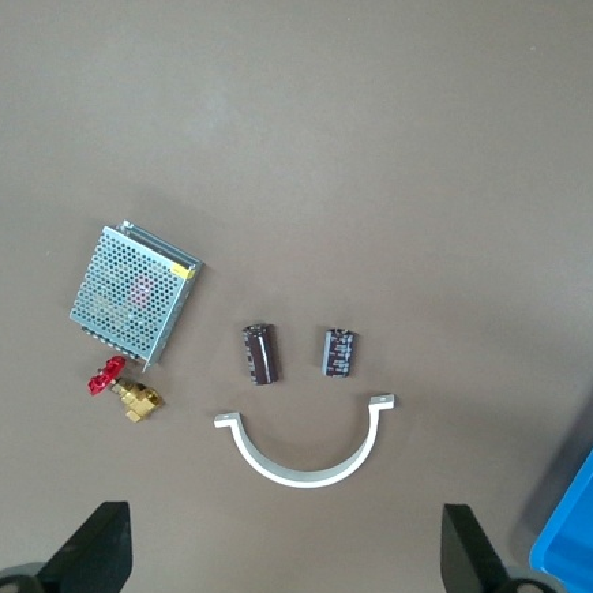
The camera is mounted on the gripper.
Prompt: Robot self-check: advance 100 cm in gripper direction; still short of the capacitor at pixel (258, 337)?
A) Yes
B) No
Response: B) No

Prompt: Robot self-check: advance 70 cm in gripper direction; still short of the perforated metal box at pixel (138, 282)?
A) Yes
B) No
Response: B) No

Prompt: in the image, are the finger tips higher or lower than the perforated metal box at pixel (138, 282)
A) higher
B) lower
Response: B) lower

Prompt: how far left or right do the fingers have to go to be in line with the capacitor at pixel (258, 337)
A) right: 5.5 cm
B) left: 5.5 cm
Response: B) left: 5.5 cm

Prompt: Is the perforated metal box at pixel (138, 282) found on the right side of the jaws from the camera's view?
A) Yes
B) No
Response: B) No

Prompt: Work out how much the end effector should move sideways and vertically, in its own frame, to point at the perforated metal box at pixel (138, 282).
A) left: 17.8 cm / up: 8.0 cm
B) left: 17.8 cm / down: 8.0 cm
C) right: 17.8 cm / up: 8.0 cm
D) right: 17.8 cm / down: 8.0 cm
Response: A) left: 17.8 cm / up: 8.0 cm

